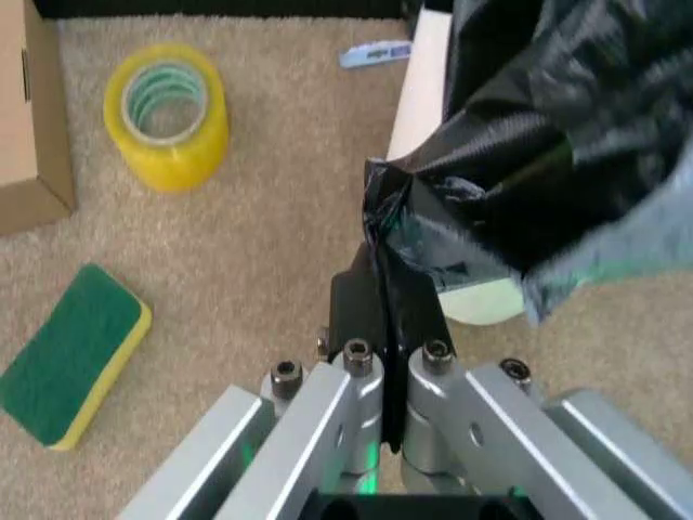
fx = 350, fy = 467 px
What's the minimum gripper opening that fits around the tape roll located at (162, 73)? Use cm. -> 11.8
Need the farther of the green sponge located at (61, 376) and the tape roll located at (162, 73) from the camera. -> tape roll
